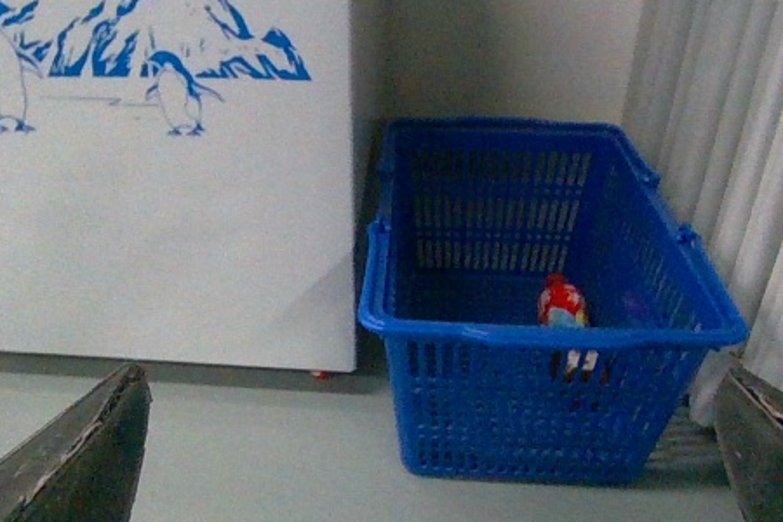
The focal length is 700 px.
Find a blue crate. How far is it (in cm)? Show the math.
Position in the image: (545, 392)
Edge pixels: (363, 292), (738, 313)
Size in the image = √((738 − 363)² + (313 − 292)²) = 376 px
True size ≈ 32.8 cm
Distance from the camera = focal length × true size ÷ size in the image = 700 × 32.8 ÷ 376 = 61.1 cm
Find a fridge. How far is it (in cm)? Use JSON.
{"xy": [91, 73], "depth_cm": 64.1}
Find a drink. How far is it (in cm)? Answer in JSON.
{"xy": [562, 301], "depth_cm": 88.5}
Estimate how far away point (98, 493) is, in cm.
8.5
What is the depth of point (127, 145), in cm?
67.9
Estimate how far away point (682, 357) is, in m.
0.61
